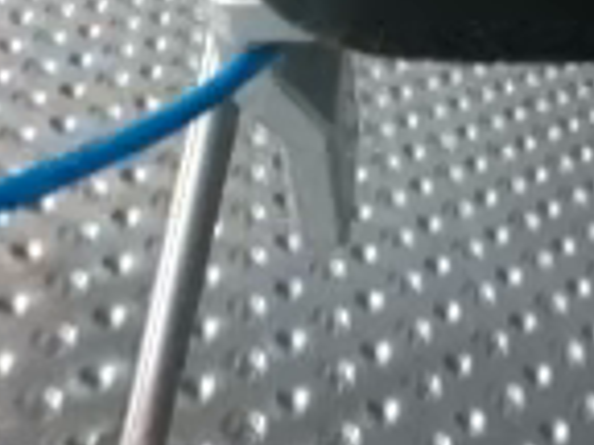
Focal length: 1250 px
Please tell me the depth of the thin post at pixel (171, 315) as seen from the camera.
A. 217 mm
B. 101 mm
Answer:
A.
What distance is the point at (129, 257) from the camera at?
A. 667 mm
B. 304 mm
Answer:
B.
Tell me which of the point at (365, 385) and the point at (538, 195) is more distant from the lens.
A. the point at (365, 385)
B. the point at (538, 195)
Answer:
B.
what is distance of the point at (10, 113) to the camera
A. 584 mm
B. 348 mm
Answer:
B.
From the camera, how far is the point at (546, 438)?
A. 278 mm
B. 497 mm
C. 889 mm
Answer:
A.
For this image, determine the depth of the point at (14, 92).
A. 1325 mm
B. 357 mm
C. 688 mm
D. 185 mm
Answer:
B.
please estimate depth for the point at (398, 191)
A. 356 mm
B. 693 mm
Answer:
A.
